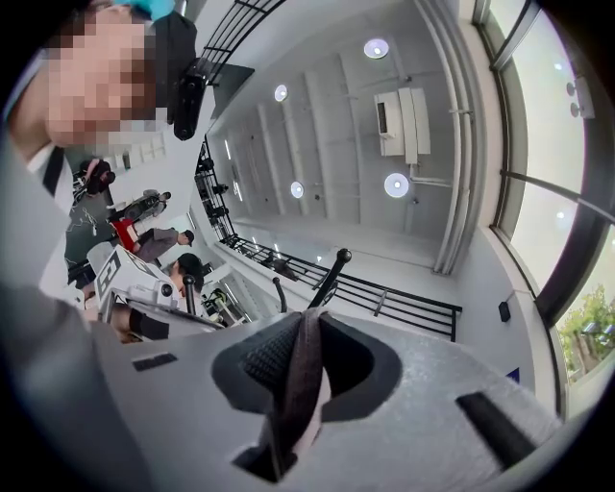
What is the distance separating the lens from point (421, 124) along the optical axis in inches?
75.37

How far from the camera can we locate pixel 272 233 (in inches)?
250.60

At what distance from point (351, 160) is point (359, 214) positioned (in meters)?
1.73

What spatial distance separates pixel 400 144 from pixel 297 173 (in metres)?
3.96

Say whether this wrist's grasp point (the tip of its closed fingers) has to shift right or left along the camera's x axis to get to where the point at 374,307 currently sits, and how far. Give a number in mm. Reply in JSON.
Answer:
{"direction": "right", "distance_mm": 1139}

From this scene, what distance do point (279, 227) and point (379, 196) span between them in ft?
13.53

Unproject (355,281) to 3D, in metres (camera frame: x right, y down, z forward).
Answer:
(0.968, 0.820, 2.865)

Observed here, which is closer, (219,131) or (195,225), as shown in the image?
(195,225)

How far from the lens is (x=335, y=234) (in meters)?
4.71

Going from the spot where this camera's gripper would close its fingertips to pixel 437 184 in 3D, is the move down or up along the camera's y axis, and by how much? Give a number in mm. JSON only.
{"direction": "up", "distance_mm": 1189}

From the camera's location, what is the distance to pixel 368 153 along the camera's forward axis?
3.54m

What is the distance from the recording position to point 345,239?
172.10 inches

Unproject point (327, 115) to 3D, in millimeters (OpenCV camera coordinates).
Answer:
(598, -3934, 3702)

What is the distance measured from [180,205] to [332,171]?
4.81 meters

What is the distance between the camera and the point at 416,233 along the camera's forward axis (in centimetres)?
347.5

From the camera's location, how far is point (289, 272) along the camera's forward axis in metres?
3.79

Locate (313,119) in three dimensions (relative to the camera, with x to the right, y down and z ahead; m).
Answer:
(0.188, -4.064, 4.022)

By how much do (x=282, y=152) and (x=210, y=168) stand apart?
10.174 feet

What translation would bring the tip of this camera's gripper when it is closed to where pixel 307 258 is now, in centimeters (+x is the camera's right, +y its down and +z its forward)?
(0.2, 58.6, 543.7)

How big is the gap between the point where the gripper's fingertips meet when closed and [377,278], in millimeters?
3271

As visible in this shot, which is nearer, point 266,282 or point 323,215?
point 266,282

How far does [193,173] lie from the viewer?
3.35 meters

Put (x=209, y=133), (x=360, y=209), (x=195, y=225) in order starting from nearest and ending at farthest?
(x=360, y=209) < (x=195, y=225) < (x=209, y=133)

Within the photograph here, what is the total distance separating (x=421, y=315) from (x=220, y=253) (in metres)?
5.82

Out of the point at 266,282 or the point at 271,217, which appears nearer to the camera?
the point at 266,282

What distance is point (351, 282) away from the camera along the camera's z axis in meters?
2.88

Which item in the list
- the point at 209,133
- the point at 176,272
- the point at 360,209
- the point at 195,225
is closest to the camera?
the point at 176,272
